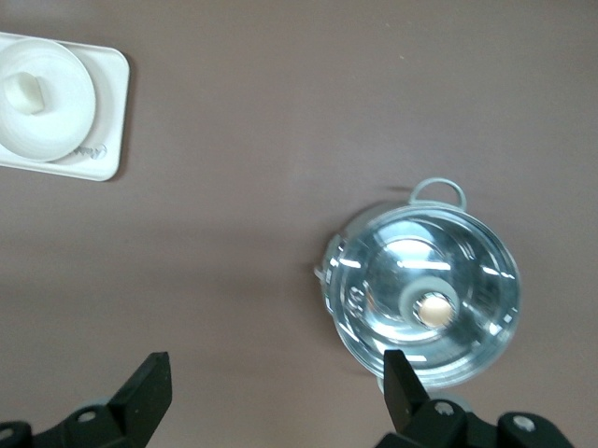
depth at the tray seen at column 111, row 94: 23.7 inches
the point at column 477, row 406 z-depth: 23.8 inches
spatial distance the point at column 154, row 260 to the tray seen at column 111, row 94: 11.4 inches
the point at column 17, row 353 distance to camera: 25.9 inches
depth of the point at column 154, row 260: 24.6 inches
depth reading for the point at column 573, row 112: 21.9 inches
